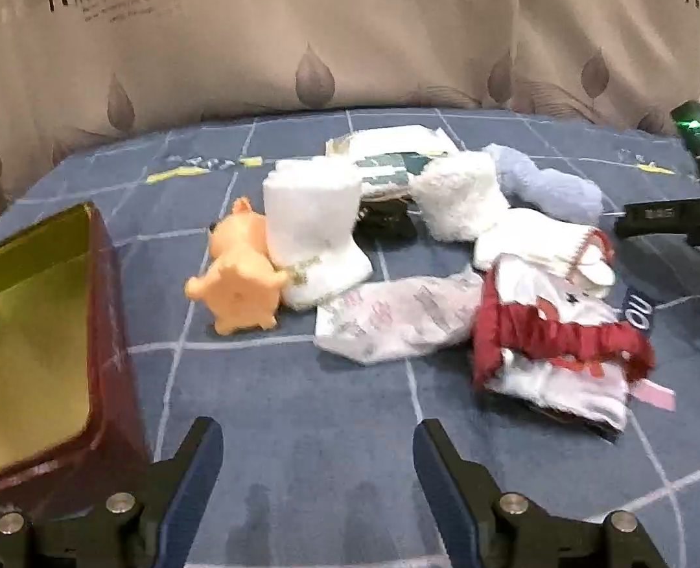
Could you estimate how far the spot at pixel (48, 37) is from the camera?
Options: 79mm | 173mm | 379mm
379mm
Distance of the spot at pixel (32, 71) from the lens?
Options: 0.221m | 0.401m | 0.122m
0.401m
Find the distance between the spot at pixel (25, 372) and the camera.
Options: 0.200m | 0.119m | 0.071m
0.200m
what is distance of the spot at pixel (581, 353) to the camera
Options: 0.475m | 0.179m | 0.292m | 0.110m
0.179m
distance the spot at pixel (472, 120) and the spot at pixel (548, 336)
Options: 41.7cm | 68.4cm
41.7cm
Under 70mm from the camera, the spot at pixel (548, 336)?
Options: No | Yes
No
